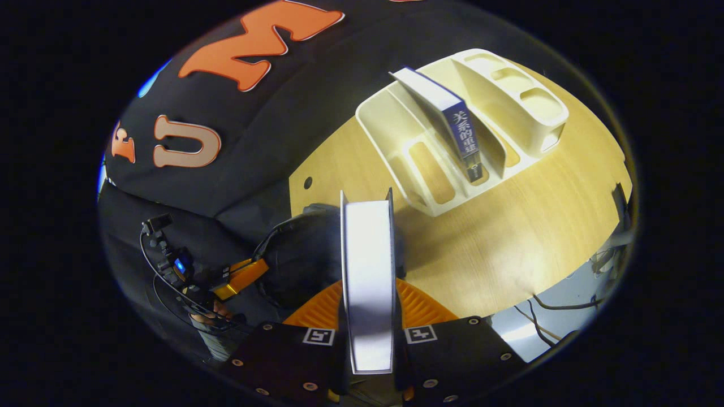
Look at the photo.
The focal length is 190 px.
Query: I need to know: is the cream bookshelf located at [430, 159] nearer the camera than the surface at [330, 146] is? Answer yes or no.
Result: Yes.
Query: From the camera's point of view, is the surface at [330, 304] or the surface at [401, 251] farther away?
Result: The surface at [401, 251].
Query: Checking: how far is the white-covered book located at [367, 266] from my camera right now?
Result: ~0.121 m.
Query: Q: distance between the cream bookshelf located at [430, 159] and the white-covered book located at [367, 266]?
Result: ~0.356 m.
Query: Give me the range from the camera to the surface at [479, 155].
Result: ~0.208 m.
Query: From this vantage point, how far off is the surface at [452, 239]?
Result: ~0.330 m.
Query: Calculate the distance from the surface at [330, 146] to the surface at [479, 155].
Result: ~0.584 m.
